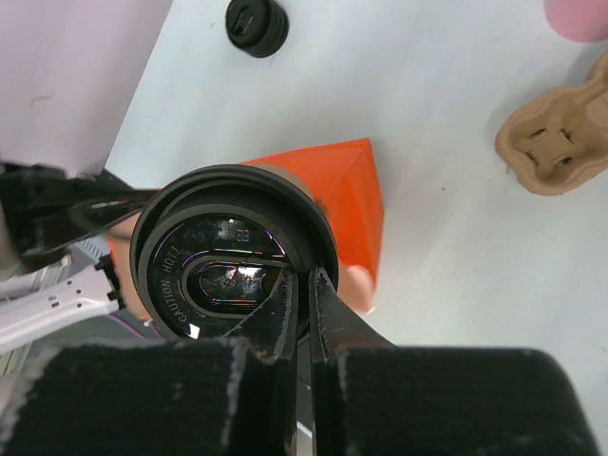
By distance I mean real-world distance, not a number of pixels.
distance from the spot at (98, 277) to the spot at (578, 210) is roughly 24.6 inches
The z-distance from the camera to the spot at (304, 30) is 22.7 inches.
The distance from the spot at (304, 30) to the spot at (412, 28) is 6.5 inches.
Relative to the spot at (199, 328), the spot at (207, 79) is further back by 19.1 inches.
